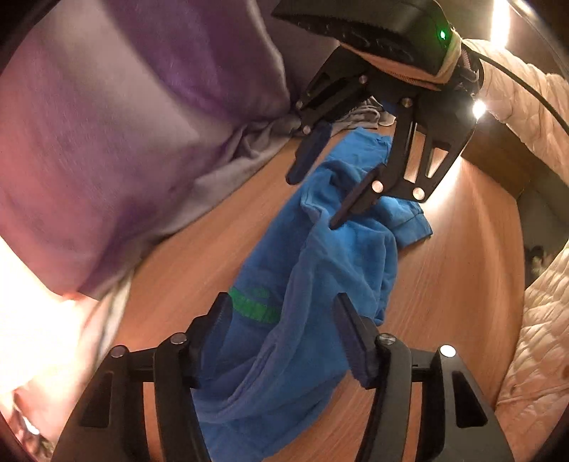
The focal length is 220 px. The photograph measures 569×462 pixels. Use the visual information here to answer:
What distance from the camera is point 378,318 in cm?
20.4

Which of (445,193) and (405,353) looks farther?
(445,193)

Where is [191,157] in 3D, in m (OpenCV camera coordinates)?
(-0.116, -0.110, 0.254)

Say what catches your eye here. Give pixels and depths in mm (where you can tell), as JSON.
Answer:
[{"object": "blue pants", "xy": [320, 277]}, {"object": "wooden table", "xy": [462, 256], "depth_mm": 255}]

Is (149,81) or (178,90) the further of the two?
(178,90)

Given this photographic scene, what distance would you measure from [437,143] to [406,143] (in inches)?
0.72

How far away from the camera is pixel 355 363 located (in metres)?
0.08

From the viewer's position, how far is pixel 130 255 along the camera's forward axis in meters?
0.25

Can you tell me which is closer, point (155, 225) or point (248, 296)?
point (248, 296)

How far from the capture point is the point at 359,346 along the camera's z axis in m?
0.08

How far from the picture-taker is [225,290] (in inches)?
9.98

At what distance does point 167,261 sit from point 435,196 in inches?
18.11

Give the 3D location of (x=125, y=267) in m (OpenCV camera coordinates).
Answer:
(-0.212, 0.036, 0.242)

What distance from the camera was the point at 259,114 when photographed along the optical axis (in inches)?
13.23

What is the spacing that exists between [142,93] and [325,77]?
0.15 metres

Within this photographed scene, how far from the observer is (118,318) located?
0.745ft

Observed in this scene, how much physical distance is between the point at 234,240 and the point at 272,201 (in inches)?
3.31

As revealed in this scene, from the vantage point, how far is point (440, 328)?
20.2cm
